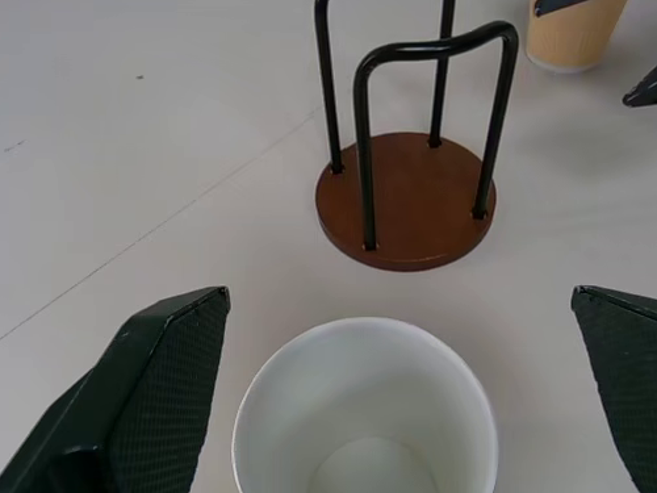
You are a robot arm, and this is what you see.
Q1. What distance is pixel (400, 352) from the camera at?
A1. 169 mm

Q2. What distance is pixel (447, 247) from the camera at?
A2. 276 mm

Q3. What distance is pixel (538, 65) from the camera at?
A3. 372 mm

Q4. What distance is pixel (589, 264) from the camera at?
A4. 265 mm

